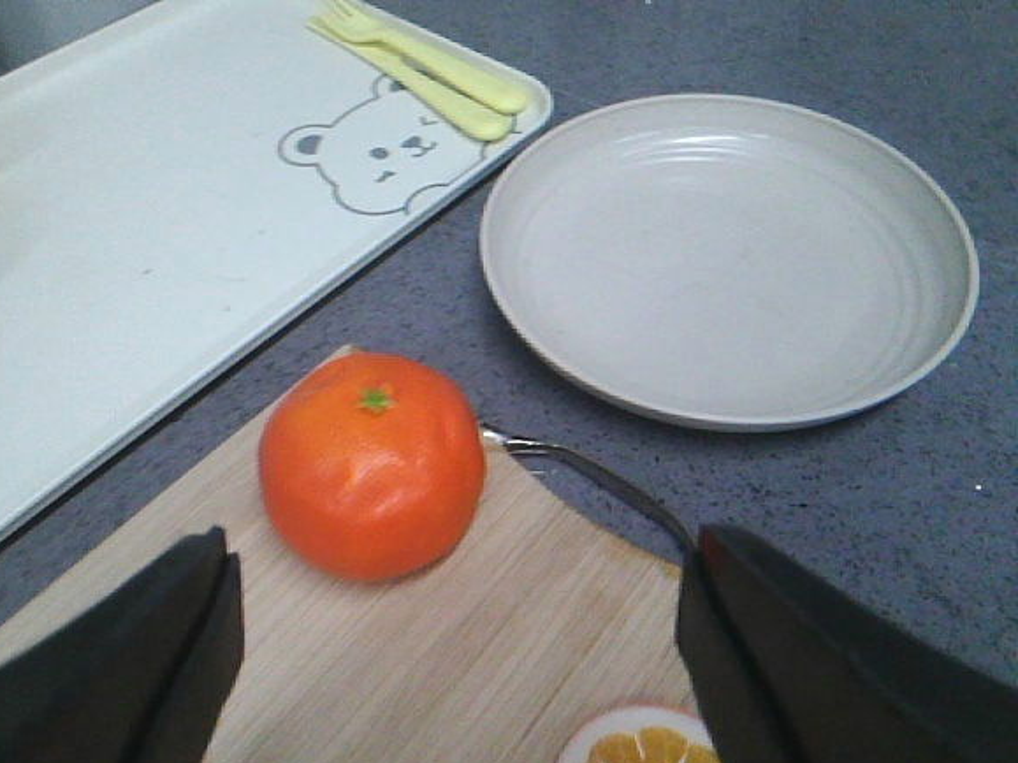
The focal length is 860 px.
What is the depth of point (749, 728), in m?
0.096
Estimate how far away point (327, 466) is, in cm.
24.8
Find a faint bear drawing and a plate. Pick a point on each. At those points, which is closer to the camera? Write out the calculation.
Faint bear drawing: at (387, 153), depth ≈ 43.8 cm
Plate: at (727, 262), depth ≈ 38.6 cm
Depths: 38.6 < 43.8
Closer to the camera: plate
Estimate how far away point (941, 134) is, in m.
0.445
